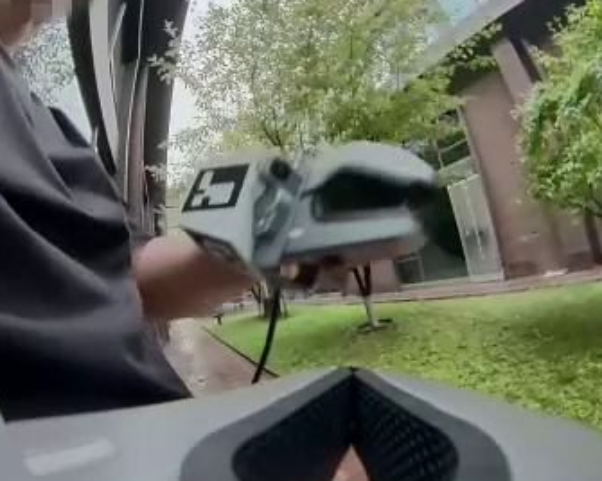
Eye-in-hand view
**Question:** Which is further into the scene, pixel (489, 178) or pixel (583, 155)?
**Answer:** Pixel (489, 178).

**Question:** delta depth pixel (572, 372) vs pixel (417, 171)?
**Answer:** 0.97 m.

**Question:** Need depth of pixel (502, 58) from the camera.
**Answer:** 4.27 m.

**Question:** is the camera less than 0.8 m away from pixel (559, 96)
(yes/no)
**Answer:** No.

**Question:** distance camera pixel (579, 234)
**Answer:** 3.43 m.

